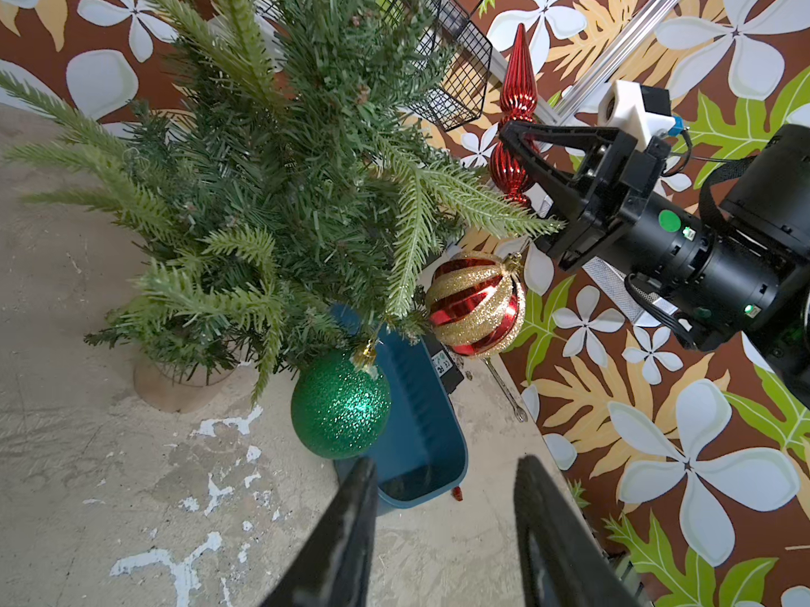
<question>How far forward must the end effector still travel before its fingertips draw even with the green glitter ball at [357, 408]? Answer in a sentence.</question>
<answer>For the fingertips to be even with the green glitter ball at [357, 408], the arm must advance 9.4 cm.</answer>
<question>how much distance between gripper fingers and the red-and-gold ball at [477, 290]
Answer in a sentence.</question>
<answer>The red-and-gold ball at [477, 290] lies roughly 14.8 cm from the fingertips.</answer>
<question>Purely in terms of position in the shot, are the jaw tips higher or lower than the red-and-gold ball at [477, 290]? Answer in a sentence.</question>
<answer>The jaw tips are lower in the shot.</answer>
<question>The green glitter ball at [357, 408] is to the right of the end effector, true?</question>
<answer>nope</answer>
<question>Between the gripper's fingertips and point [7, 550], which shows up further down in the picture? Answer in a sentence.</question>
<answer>In the picture, point [7, 550] appears further down.</answer>
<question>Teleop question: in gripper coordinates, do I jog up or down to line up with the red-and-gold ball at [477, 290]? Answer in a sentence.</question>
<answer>In the gripper frame, the vertical direction toward the red-and-gold ball at [477, 290] is down.</answer>
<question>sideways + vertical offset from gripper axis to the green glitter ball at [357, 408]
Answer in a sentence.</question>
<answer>The in-plane displacement from the gripper axis to the green glitter ball at [357, 408] amounts to 5.1 cm left and 7.6 cm down.</answer>
